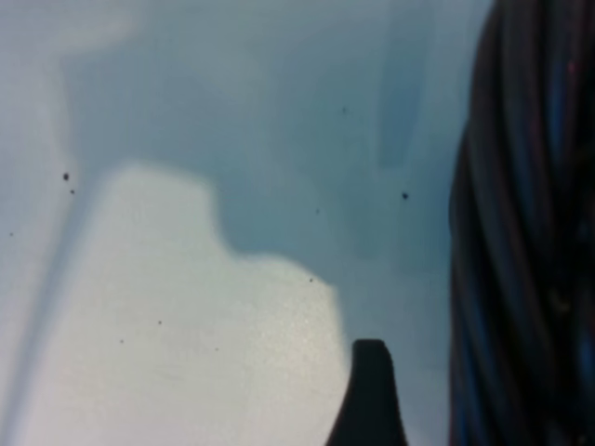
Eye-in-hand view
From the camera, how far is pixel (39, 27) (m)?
Maybe 0.168 m.
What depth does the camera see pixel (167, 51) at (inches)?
Looks like 6.8 in.
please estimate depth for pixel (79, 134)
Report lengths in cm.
I'd estimate 17.8 cm.
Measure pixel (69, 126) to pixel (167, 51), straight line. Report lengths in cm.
My estimate is 4.6 cm.
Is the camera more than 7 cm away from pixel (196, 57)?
Yes
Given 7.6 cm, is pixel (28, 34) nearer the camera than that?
No
